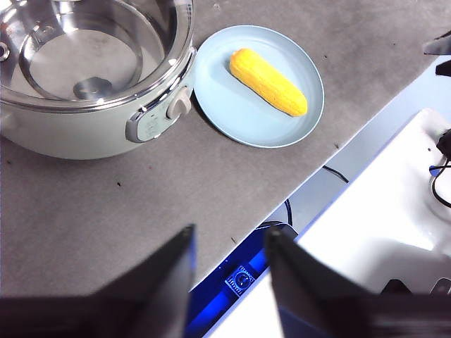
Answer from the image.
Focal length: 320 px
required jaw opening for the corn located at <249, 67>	4.2 centimetres.
